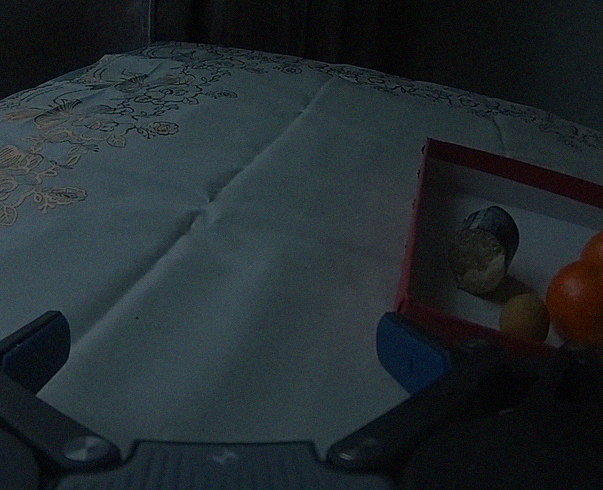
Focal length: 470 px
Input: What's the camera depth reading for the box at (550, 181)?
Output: I'd say 0.309 meters.
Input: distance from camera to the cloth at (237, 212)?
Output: Its depth is about 0.269 meters.
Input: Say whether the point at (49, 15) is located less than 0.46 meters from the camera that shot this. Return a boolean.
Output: false
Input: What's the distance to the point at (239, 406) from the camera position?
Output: 0.164 meters from the camera.
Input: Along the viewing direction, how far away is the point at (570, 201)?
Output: Around 0.308 meters.
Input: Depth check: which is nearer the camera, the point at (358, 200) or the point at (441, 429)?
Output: The nearer one is the point at (441, 429).
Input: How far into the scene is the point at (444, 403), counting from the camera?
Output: Estimated at 0.078 meters.
